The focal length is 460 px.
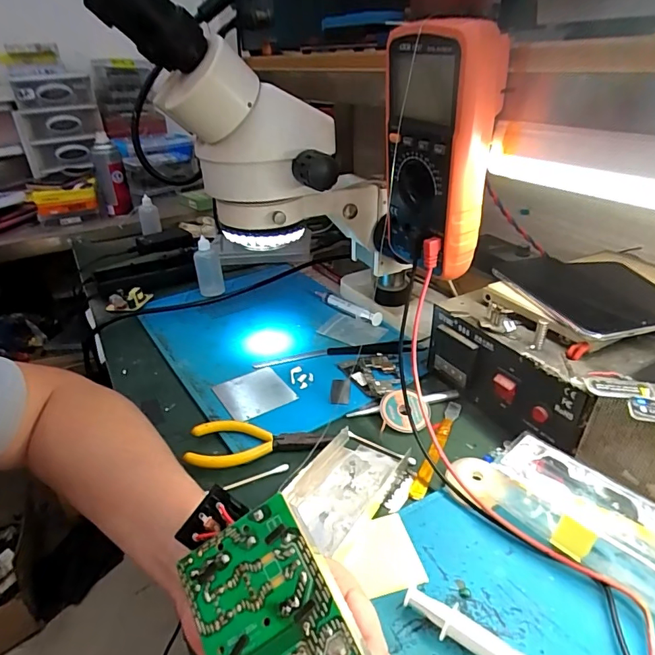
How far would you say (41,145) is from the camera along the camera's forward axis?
1.00 meters

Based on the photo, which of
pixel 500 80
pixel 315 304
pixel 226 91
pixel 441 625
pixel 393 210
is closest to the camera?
pixel 441 625

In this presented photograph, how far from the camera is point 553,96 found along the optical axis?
29.6cm

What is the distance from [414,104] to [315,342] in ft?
0.90

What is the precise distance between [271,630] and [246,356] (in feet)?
1.14

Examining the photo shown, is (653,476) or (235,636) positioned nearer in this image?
(235,636)

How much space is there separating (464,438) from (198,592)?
0.905ft

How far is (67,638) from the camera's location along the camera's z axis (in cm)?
99.2

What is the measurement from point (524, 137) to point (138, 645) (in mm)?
1217

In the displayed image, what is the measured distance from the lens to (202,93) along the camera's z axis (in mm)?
355

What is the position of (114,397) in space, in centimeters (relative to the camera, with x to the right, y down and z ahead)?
(-17.6, 5.8, 37.7)

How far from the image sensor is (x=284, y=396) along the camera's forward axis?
1.526ft

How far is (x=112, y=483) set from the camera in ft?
1.02

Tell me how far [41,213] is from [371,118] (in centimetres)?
62.6

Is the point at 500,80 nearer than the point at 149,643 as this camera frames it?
Yes

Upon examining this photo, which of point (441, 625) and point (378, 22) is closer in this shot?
point (441, 625)

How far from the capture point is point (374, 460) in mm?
383

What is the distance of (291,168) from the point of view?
404mm

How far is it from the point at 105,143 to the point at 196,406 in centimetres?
64.9

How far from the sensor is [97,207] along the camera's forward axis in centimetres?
89.2

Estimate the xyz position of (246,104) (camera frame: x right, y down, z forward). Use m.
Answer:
(-0.065, -0.177, 0.362)

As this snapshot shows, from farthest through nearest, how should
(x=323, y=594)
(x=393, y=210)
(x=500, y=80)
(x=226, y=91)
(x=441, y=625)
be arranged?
(x=393, y=210) → (x=226, y=91) → (x=500, y=80) → (x=441, y=625) → (x=323, y=594)

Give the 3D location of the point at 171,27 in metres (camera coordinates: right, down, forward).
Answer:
(-0.116, -0.224, 0.339)
